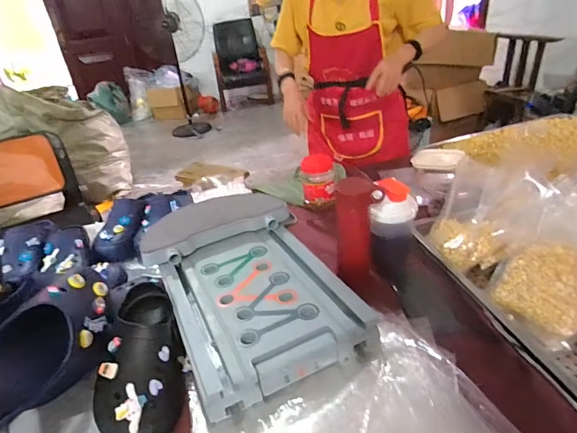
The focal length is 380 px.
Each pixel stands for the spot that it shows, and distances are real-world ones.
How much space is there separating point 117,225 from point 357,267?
2.080 ft

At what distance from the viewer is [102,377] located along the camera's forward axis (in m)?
0.556

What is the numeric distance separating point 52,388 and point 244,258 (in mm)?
407

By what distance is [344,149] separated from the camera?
148.7 cm

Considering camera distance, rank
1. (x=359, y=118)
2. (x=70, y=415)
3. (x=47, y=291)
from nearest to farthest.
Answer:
(x=47, y=291) → (x=70, y=415) → (x=359, y=118)

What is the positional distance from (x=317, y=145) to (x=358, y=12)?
49.4cm

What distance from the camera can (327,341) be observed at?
23.85 inches

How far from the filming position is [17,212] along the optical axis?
240.8 cm

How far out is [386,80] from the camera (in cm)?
115.0

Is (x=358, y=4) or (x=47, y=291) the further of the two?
(x=358, y=4)

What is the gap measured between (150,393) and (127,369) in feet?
0.162

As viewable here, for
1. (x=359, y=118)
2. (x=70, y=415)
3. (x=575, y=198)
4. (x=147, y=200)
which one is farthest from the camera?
(x=359, y=118)

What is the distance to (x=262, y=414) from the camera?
0.553 metres

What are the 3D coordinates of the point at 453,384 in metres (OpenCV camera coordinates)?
(0.228, 0.233, 0.543)

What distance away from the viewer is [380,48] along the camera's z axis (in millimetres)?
1235

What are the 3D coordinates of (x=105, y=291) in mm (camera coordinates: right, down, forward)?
(-314, 128, 637)

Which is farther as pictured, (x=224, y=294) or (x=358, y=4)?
(x=358, y=4)

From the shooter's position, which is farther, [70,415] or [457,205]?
[457,205]

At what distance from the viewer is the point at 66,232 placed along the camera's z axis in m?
0.984

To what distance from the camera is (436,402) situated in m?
0.533

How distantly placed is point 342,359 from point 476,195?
41.5 centimetres

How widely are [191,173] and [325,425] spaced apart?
1.582 m

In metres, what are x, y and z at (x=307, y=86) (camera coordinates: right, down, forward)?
(0.068, -0.488, 1.440)
